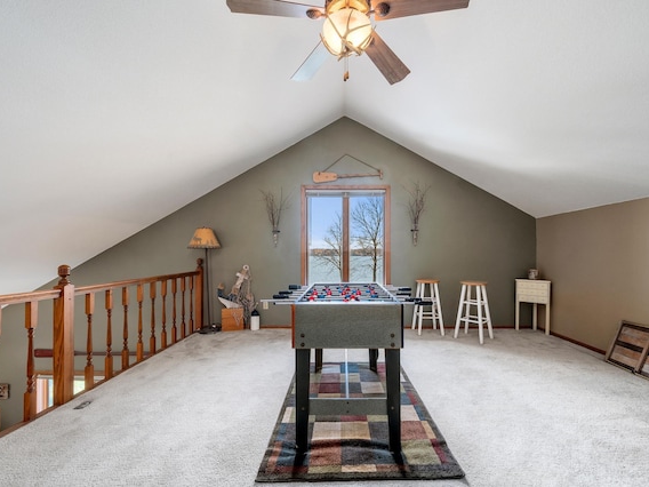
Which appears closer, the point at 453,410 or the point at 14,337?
the point at 453,410

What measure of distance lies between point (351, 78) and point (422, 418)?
10.6 feet

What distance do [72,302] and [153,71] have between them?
1733 millimetres

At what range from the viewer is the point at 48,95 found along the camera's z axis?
199cm

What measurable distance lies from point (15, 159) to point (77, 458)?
1864 mm

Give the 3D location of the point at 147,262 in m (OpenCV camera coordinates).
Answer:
(-2.38, 0.26, 4.70)

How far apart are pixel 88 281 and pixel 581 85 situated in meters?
5.65

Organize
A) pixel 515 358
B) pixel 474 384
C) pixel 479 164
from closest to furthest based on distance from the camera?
pixel 474 384, pixel 515 358, pixel 479 164

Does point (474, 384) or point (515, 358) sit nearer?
point (474, 384)

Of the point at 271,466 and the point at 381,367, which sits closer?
the point at 271,466

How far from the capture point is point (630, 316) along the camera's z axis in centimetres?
304

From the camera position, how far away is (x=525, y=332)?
4252mm

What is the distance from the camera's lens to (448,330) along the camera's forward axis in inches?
171

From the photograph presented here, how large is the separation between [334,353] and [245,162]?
104 inches

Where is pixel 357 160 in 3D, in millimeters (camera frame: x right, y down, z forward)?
(462, -1155, 4678)

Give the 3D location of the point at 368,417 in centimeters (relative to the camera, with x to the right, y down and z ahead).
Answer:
(28, 110, 212)

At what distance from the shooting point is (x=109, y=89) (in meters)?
2.18

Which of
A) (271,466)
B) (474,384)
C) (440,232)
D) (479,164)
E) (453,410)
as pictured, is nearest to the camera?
(271,466)

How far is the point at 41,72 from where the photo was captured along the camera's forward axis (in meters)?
1.85

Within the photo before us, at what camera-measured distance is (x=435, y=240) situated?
180 inches

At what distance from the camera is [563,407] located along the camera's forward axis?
219 cm

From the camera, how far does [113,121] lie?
2.44 m

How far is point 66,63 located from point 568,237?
480 cm
